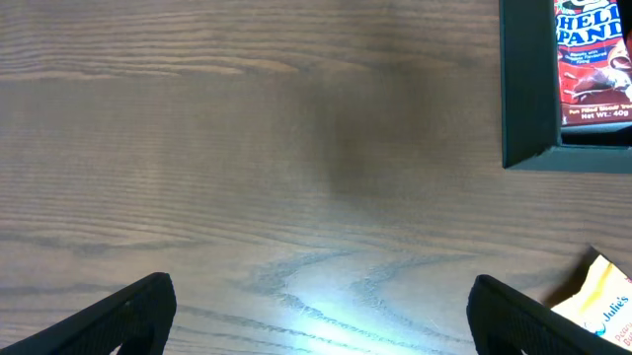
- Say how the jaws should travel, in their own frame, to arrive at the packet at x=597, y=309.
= Right: 21.8cm, then down: 12.9cm, then forward: 10.7cm
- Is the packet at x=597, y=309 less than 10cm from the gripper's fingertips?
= Nope
